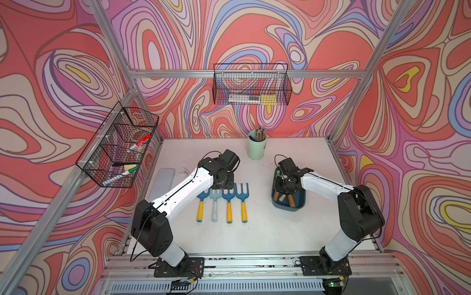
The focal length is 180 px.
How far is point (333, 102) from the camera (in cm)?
106.6
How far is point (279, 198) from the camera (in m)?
0.934
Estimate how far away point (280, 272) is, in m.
0.742
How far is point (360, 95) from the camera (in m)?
0.981
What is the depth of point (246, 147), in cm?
112.9
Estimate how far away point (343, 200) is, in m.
0.478
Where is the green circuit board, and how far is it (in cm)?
(180, 284), 71.5 cm
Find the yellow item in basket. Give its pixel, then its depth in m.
(272, 98), 0.936 m
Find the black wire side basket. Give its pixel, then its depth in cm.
(112, 158), 75.2 cm
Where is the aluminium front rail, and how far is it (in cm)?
(272, 273), 74.3 cm
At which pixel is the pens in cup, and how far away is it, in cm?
(260, 132), 101.1 cm
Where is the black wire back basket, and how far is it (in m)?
(248, 84), 0.983 m
